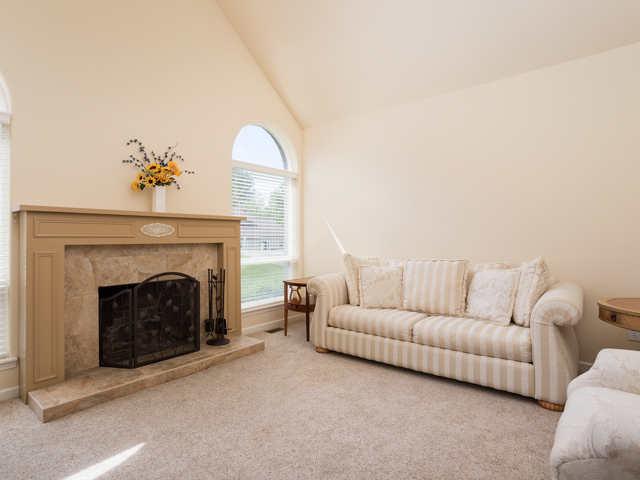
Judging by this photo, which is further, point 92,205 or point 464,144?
point 464,144

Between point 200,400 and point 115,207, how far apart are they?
177 cm

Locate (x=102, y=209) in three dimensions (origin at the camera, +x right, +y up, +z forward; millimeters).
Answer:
(-1706, 238, 2730)

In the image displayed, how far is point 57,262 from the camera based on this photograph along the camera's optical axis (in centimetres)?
248

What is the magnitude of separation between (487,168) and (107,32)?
363 cm

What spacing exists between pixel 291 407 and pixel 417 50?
3.36m

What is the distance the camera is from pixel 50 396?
228 centimetres

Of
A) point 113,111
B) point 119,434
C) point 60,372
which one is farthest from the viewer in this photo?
point 113,111

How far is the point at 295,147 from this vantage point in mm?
4855

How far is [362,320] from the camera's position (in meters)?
3.23

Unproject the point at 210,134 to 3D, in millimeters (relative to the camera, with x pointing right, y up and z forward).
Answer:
(-1167, 1124, 3754)

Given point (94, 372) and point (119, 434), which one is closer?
point (119, 434)

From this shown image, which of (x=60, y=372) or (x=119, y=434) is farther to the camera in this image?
(x=60, y=372)

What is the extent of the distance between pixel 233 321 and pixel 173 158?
68.8 inches

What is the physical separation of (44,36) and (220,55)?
5.47 ft

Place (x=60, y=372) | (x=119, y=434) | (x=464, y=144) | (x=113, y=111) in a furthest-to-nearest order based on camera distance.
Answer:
1. (x=464, y=144)
2. (x=113, y=111)
3. (x=60, y=372)
4. (x=119, y=434)

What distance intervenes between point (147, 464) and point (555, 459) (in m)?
1.77

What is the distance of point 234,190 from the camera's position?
4.13 meters

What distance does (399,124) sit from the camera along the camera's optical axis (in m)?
4.07

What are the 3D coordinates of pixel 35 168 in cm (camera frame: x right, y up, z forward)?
(-210, 53, 255)

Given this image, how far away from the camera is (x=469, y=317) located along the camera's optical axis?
308 centimetres

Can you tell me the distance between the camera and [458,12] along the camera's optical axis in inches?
122

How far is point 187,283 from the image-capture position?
3.27 metres
